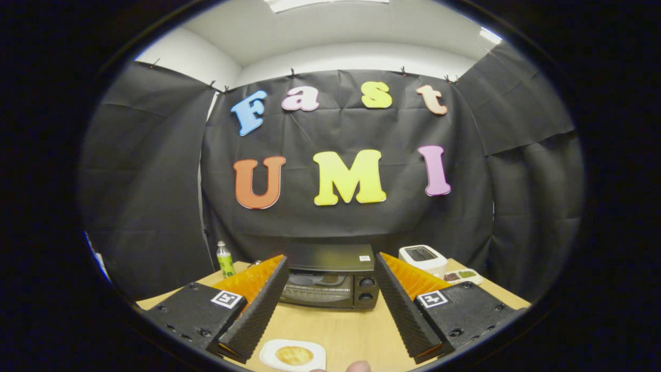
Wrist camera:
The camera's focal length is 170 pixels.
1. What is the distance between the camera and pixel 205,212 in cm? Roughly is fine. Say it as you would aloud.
eighty-five centimetres
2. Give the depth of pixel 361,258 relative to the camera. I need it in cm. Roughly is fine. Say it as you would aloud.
forty-five centimetres
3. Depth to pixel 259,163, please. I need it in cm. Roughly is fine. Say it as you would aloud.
ninety centimetres
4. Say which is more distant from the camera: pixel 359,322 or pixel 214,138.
pixel 214,138
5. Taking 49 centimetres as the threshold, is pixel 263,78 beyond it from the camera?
yes
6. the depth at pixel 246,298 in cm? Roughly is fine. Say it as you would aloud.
seven centimetres
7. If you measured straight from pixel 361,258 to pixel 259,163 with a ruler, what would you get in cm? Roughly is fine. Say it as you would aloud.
seventy-six centimetres
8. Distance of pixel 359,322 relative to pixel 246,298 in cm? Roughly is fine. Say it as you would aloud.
forty-six centimetres
